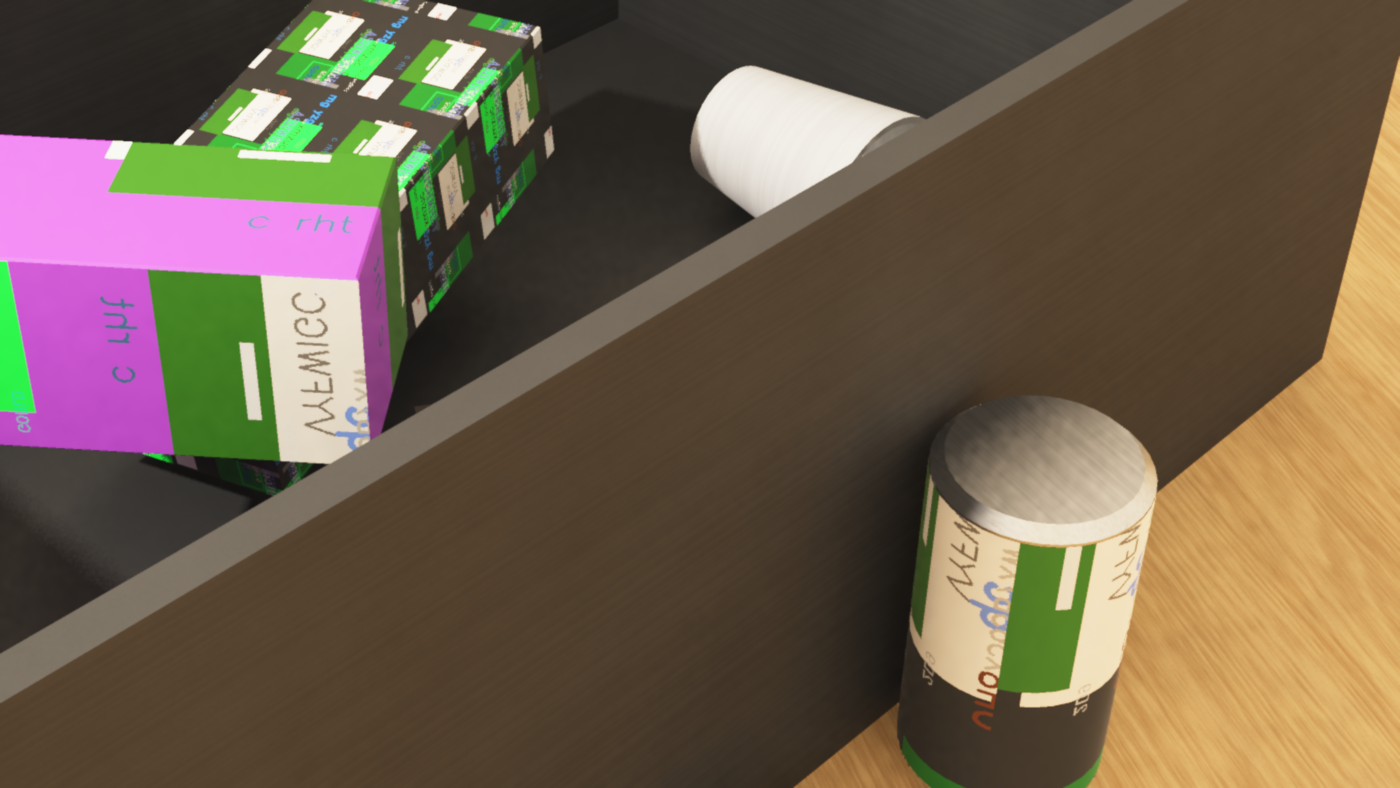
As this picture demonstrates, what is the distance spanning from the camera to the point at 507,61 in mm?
816

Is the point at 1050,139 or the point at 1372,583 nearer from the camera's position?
the point at 1050,139

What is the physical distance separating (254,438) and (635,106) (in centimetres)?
39.4

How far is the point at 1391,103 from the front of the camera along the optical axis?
3.407 ft

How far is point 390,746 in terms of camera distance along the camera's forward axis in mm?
520

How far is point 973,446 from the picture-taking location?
63.9 centimetres

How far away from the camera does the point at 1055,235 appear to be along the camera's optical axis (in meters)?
0.656

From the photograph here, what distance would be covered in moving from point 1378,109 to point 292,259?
1.339 ft

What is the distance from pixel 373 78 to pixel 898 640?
0.950 feet

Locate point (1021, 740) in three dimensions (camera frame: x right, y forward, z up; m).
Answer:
(0.097, 0.662, -0.104)

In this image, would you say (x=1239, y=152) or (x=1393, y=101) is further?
(x=1393, y=101)

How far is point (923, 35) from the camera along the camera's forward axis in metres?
0.938

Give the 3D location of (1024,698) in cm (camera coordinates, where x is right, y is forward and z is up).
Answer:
(9.6, 65.1, -9.0)

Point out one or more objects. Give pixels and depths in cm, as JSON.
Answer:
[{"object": "can", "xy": [1022, 594], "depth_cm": 62.5}]

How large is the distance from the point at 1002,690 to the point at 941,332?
0.358 feet

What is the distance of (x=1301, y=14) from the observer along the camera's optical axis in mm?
714

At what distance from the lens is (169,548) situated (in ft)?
2.526

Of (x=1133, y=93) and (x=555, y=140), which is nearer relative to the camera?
(x=1133, y=93)
